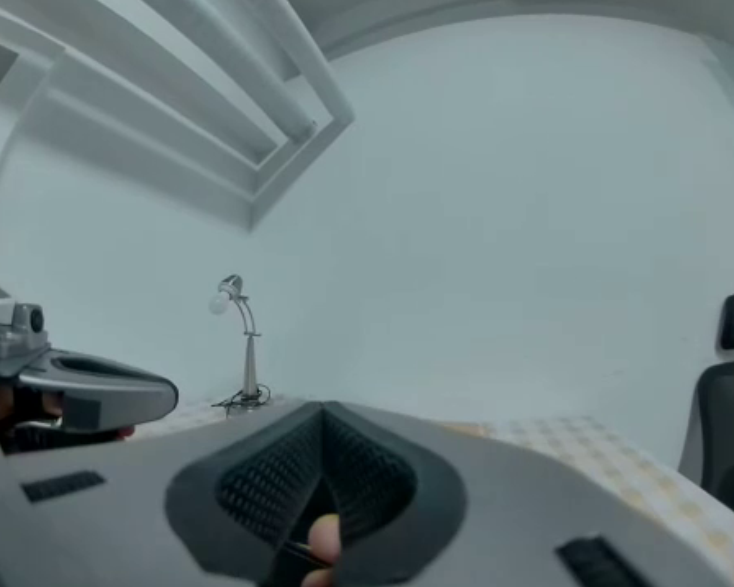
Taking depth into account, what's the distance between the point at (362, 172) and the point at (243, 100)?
Somewhere around 65.4 centimetres.
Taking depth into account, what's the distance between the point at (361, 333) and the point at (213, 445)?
Somewhere around 72.9 centimetres.
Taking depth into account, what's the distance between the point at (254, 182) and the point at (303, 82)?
Somewhere around 62.4 centimetres.
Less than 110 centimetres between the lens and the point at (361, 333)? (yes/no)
Yes
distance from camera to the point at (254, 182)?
103.5 centimetres, roughly.
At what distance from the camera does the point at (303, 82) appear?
Its depth is about 102.2 centimetres.
